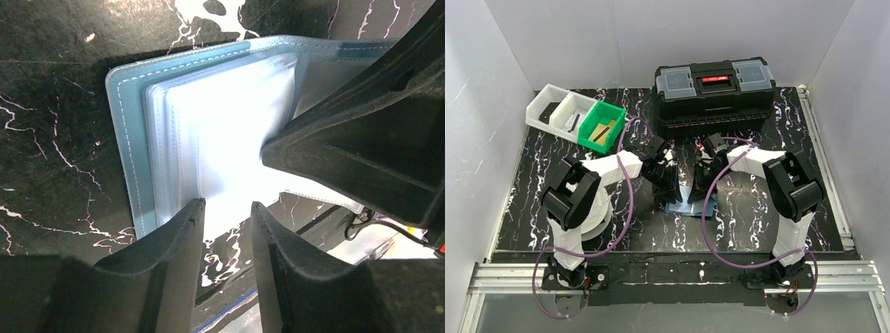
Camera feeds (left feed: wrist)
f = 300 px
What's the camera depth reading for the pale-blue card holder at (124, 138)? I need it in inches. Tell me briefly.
Looks like 4.5 inches.
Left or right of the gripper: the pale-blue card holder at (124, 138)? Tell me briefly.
Hmm, left.
